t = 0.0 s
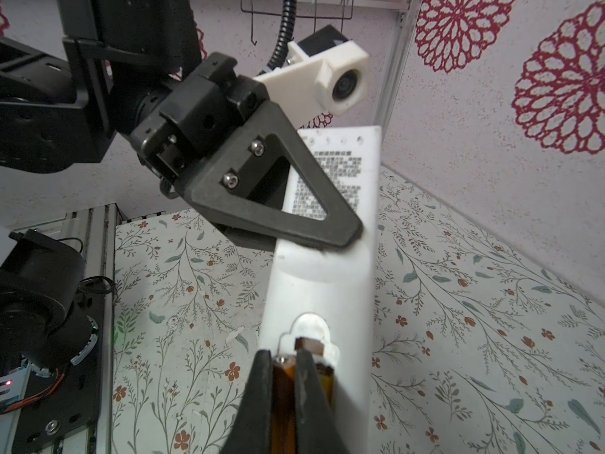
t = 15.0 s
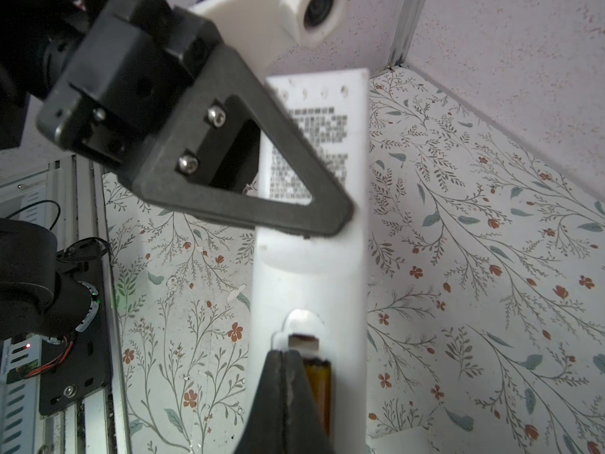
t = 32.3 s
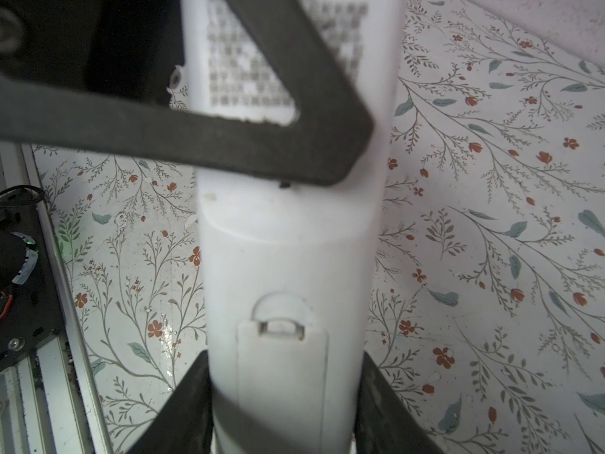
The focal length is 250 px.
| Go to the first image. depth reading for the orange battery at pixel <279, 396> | 8.6 cm |
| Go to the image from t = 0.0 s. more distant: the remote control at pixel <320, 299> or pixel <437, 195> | pixel <437, 195> |
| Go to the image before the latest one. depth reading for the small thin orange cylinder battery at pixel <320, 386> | 9.3 cm |
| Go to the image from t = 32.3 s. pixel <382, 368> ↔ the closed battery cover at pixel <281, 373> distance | 19.9 cm |
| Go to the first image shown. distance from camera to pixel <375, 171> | 13.2 cm |
